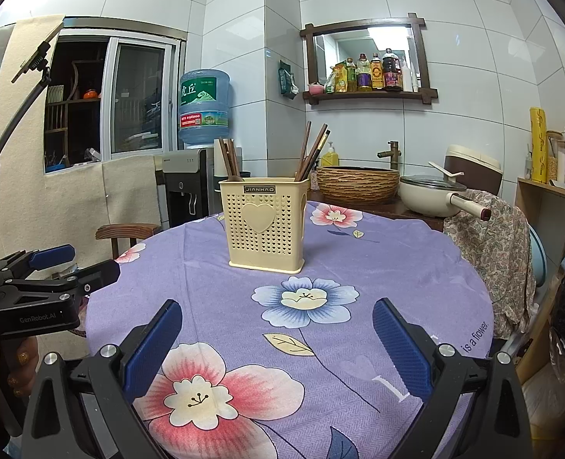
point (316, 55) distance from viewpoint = 1.176m
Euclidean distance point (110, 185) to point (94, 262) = 0.383m
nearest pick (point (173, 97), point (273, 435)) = point (273, 435)
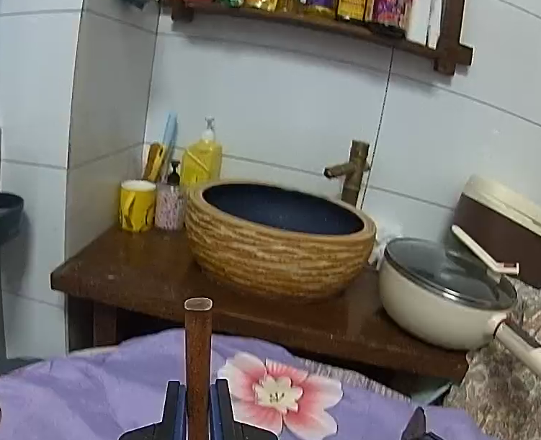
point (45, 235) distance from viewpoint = 0.793m
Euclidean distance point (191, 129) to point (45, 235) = 0.480m
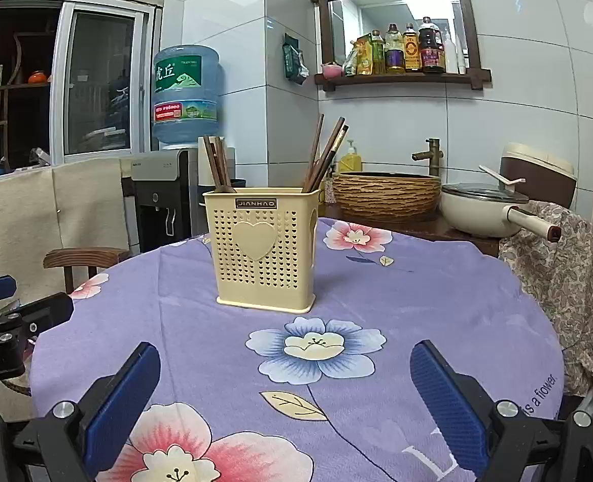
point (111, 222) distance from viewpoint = 1.093m
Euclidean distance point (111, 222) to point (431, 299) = 1.164m
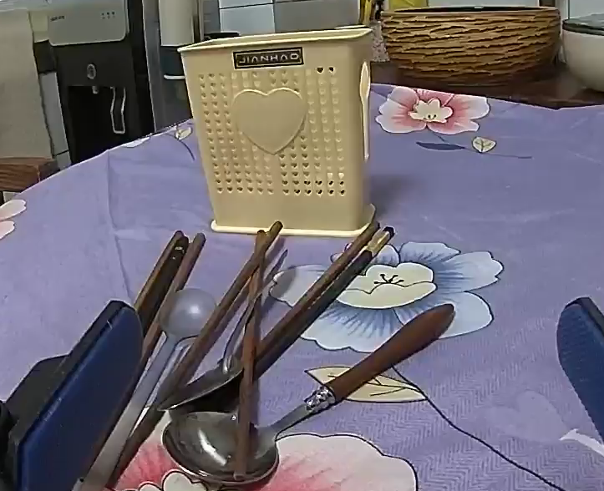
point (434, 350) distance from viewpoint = 0.263m
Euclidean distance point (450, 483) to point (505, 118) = 0.553m
